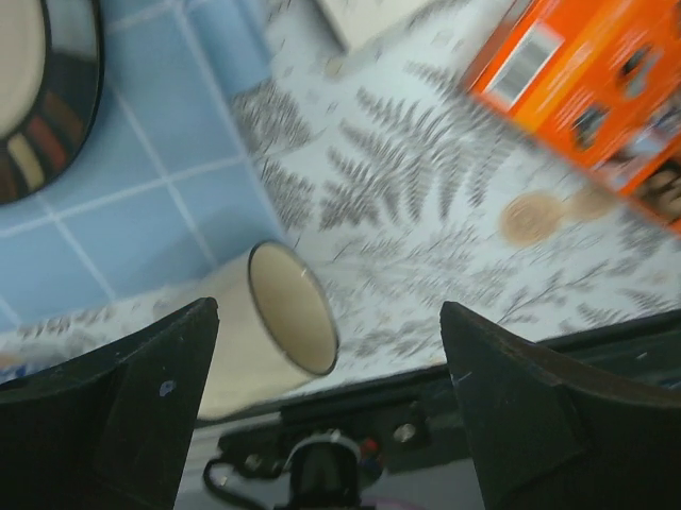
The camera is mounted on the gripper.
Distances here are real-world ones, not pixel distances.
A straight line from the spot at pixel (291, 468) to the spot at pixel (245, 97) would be 31.0 cm long.
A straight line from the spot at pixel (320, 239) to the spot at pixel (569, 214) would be 16.5 cm long.
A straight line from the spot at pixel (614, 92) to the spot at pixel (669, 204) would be 8.3 cm long.
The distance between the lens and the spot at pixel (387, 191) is 26.2 cm.
